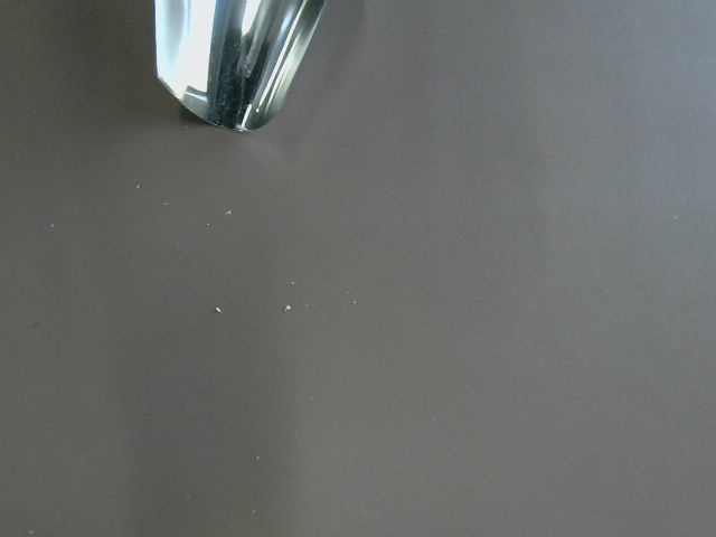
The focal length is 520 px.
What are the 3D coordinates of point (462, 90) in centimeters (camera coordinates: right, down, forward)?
(5.8, -9.9, 29.1)

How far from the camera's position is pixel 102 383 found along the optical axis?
29.9 cm

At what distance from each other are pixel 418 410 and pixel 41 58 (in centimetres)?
29.6

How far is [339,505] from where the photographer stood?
296 millimetres

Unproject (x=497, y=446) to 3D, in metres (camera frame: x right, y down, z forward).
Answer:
(0.078, 0.102, 0.293)

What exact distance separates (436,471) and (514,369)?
73mm

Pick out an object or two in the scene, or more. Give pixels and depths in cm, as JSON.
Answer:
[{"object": "metal scoop", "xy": [236, 57], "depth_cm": 27.4}]

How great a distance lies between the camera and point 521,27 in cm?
28.9

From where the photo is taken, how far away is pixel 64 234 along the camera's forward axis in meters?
0.30

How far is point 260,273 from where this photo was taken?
11.63 inches

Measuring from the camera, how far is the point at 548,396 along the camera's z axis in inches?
11.50

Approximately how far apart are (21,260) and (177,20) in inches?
6.40

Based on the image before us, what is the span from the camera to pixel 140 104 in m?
0.29

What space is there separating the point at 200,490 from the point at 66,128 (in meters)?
0.22

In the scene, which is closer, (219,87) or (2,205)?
(219,87)

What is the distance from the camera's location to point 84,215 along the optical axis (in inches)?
11.70
